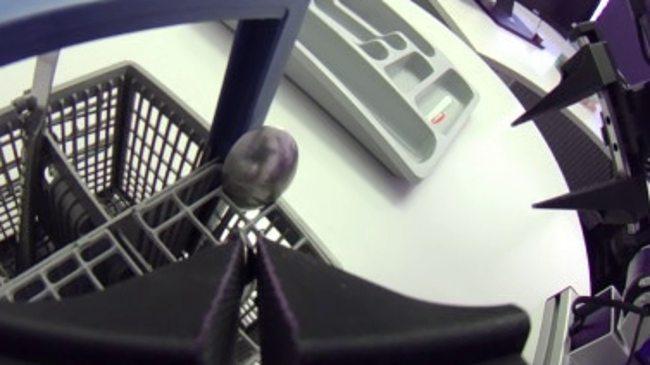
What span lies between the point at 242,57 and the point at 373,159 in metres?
0.290

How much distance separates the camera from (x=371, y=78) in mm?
438

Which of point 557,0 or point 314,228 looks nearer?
point 314,228

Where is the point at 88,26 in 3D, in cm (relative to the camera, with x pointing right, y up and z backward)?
(-4.4, 2.9, -5.9)

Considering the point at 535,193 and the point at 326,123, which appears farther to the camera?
the point at 535,193

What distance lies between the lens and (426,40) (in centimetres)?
56.7

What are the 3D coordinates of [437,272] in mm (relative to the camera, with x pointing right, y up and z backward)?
(108, -86, -355)

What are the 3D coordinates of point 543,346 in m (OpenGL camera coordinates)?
(0.246, -0.180, -0.352)

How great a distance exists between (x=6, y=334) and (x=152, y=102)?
165 mm

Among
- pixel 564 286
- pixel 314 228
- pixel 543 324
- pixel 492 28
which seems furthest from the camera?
pixel 492 28

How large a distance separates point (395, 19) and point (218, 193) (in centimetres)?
52.5

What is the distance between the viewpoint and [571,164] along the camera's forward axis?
181.1 centimetres

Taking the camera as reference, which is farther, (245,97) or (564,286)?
(564,286)

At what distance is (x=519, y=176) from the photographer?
0.547m

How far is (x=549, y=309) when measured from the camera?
1.298 feet

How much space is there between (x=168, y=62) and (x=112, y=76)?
206mm

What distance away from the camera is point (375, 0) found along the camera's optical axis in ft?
1.906

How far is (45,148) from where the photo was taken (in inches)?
5.68

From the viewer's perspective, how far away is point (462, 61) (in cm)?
72.0

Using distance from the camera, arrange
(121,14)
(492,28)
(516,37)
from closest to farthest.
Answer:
(121,14) < (492,28) < (516,37)

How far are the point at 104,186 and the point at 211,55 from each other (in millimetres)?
226

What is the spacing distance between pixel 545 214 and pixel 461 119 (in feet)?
0.692

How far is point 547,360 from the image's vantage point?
33.1 centimetres
